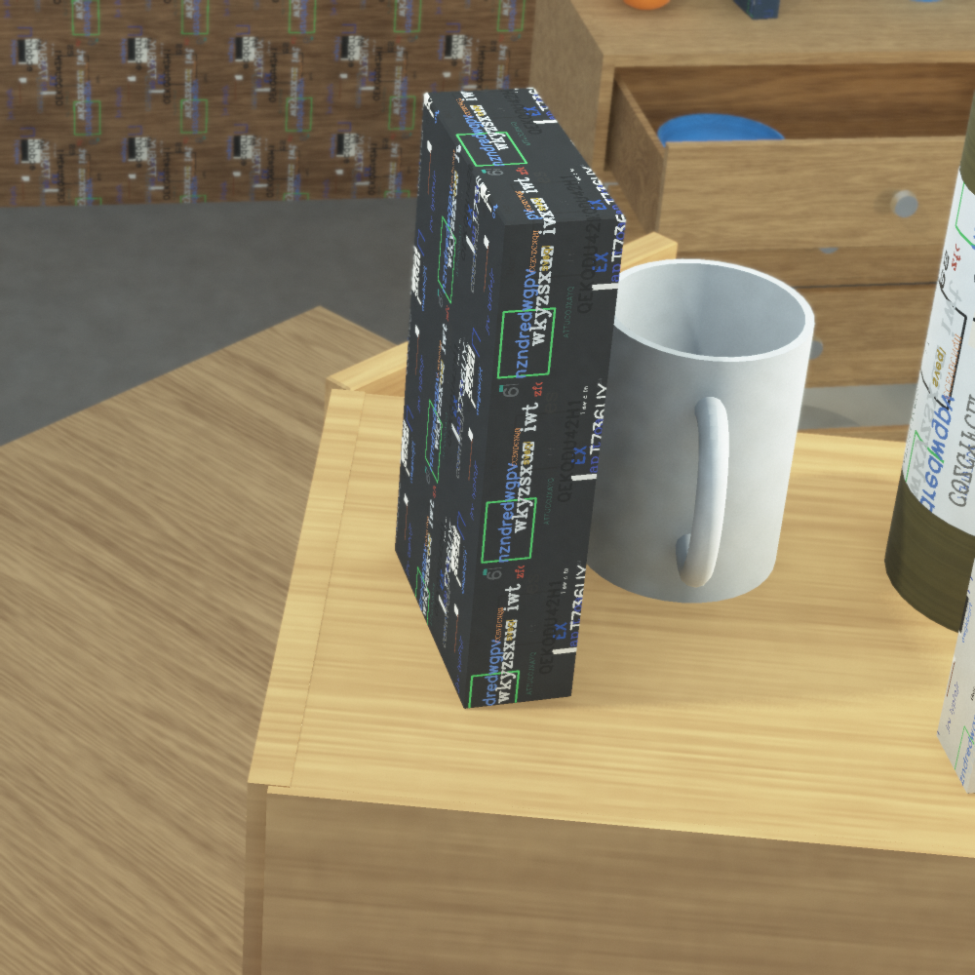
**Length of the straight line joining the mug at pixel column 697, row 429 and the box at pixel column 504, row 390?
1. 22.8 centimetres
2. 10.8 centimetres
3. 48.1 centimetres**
2. 10.8 centimetres

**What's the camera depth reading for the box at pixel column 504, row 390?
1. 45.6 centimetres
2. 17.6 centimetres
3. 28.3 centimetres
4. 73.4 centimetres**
4. 73.4 centimetres

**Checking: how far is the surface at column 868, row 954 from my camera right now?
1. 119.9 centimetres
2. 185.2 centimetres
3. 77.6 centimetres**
3. 77.6 centimetres

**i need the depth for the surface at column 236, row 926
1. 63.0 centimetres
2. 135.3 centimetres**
2. 135.3 centimetres

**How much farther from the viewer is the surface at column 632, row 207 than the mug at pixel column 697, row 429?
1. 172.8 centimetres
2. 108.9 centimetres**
1. 172.8 centimetres

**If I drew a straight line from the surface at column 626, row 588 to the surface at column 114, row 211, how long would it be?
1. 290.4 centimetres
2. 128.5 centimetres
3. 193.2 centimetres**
1. 290.4 centimetres

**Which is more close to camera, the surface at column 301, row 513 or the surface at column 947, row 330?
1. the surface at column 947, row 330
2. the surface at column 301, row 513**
1. the surface at column 947, row 330

